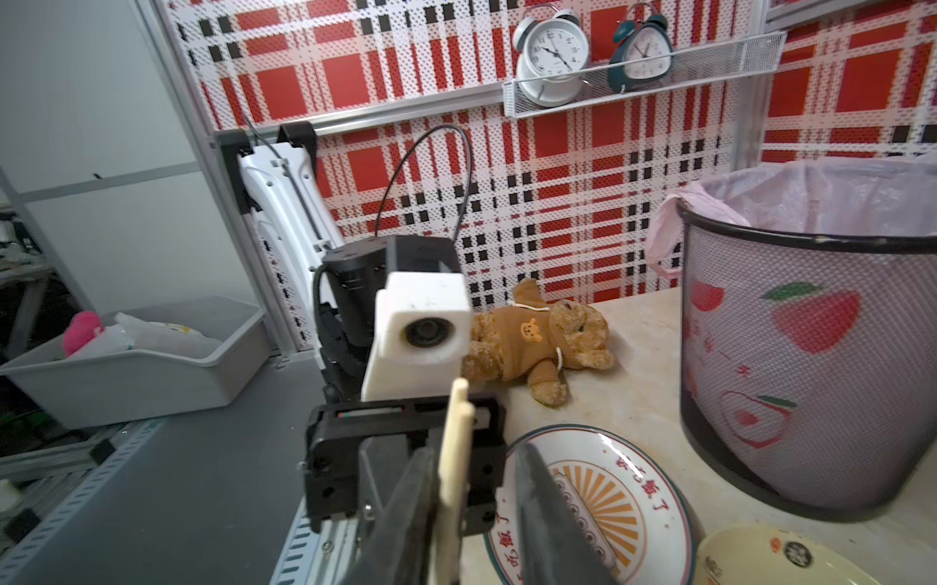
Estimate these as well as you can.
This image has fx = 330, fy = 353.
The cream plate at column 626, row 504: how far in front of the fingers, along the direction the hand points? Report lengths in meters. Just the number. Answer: 0.154
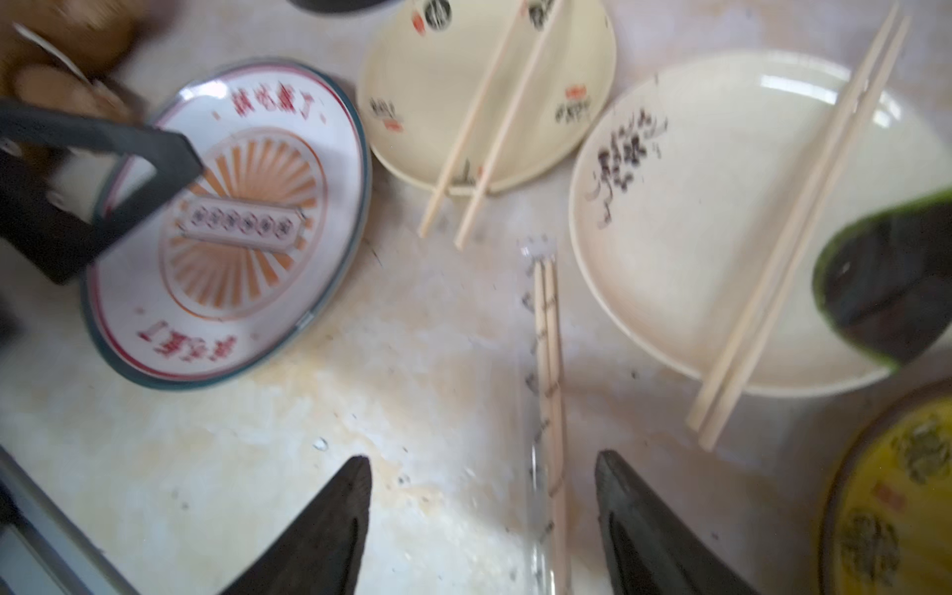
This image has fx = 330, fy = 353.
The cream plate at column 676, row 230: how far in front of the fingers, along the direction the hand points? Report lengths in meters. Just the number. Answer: 0.102
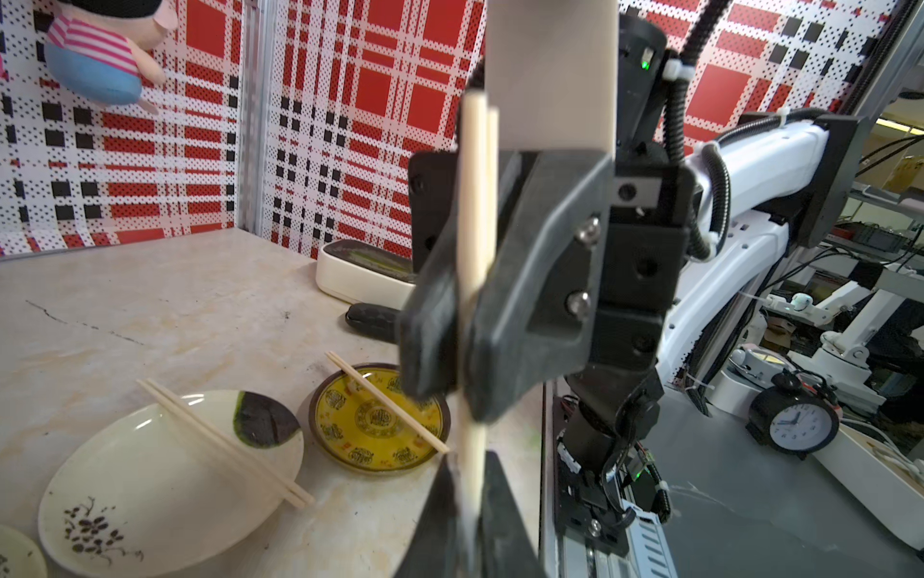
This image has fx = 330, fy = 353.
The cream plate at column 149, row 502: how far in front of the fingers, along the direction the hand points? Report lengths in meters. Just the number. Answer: 0.079
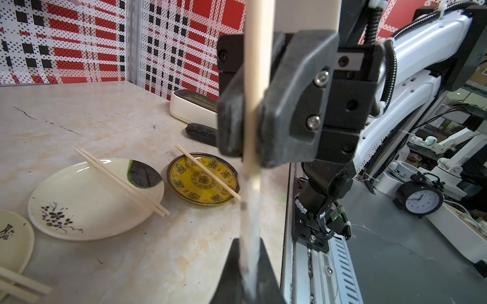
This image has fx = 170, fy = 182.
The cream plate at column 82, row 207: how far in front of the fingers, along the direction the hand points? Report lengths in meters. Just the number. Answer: 0.114
